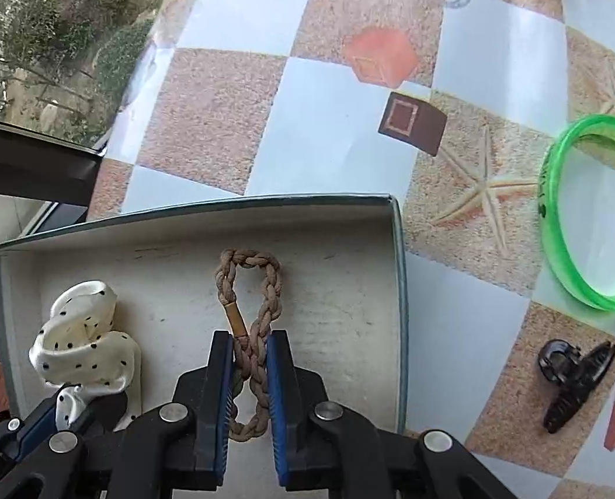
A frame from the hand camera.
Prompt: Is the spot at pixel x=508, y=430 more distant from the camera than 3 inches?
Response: yep

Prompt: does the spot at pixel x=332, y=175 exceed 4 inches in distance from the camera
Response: yep

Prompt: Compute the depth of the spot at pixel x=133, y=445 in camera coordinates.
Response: approx. 2.4 inches

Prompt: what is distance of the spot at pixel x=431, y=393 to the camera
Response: approx. 5.1 inches

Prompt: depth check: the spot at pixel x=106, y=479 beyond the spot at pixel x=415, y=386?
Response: nope

